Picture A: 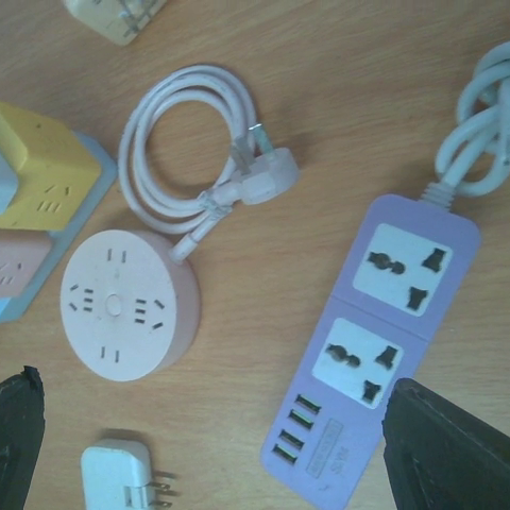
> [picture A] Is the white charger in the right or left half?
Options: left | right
left
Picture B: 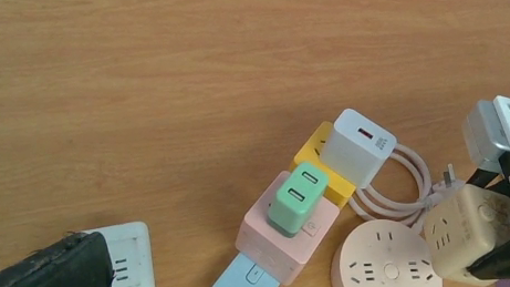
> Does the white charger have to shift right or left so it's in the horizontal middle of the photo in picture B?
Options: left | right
left
